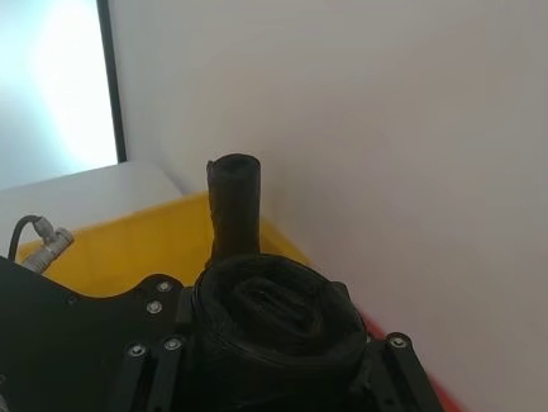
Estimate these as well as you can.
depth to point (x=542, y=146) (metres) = 0.252
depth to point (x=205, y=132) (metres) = 0.614
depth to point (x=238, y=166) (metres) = 0.432
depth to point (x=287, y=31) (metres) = 0.414
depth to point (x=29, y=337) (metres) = 0.159
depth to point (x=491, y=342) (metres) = 0.310
